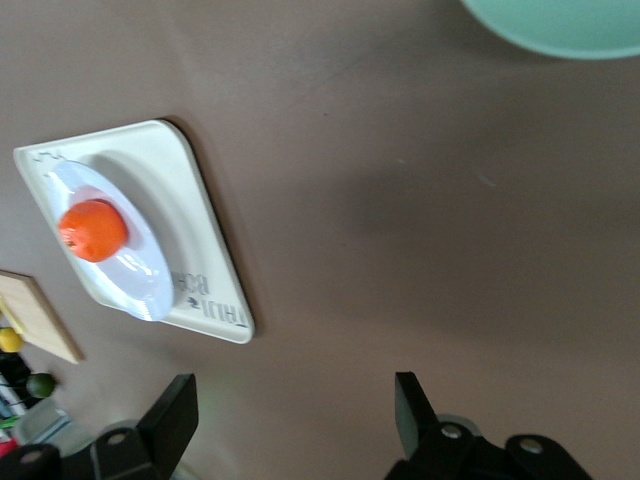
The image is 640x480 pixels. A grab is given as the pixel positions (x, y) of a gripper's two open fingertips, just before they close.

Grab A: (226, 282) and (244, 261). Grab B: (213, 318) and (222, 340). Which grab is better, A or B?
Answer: B

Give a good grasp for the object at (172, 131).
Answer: [[209, 243], [244, 253]]

